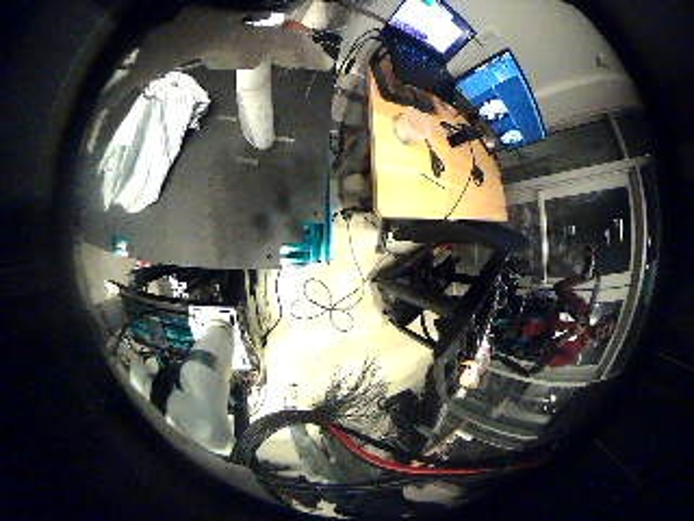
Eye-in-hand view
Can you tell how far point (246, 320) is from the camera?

558 millimeters

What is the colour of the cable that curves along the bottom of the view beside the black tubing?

The cable is red.

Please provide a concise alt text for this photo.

A fisheye view of a cluttered workspace with a dark grey table, a wooden desk, two lit screens and cables on the floor.

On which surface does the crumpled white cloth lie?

The crumpled white cloth lies on the dark grey table.

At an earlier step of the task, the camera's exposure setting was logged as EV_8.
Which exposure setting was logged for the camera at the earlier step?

EV_8

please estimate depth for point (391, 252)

1345 millimeters

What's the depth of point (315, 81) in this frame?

369 millimeters

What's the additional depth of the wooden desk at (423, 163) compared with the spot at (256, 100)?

386 millimeters

